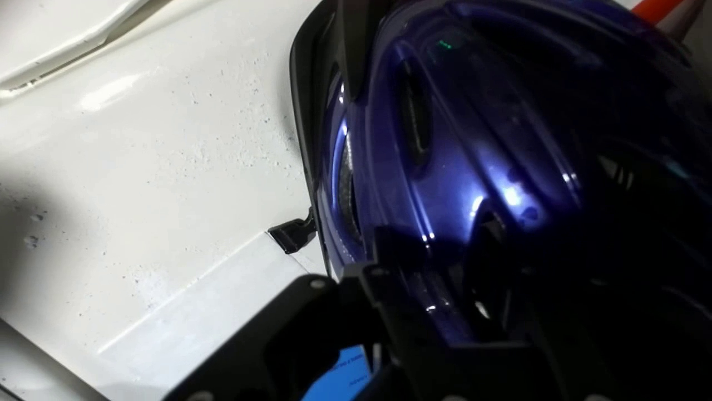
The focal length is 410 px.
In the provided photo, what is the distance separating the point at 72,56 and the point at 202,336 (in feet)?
0.727

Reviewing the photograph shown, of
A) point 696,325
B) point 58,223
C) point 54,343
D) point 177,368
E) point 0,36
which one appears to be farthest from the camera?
point 177,368

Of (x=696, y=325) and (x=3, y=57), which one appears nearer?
(x=696, y=325)

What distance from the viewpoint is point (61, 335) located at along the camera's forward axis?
1.004 feet

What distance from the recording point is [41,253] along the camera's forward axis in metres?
0.274

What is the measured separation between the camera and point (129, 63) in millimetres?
239

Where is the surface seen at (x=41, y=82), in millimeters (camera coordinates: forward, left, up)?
(240, 186, 71)

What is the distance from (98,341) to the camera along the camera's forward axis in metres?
0.316

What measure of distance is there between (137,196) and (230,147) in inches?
2.77

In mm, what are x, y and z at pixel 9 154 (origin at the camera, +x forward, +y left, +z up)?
(245, 209, 29)

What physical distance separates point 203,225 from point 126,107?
91 mm

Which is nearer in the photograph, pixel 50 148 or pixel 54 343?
pixel 50 148

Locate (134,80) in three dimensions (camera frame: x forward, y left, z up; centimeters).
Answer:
(24.3, 13.3, 7.3)

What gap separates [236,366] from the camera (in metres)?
0.087

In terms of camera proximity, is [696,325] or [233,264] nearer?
[696,325]

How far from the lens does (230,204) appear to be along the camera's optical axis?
11.37 inches

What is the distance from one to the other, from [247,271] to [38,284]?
140mm

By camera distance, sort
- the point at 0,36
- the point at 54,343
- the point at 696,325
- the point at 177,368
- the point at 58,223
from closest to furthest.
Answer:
the point at 696,325 < the point at 0,36 < the point at 58,223 < the point at 54,343 < the point at 177,368

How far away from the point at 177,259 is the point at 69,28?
16.0 cm

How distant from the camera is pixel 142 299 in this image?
30.8 centimetres

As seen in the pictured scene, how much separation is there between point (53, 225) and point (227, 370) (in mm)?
251

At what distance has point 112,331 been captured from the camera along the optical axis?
12.40 inches

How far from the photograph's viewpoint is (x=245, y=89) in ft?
0.843
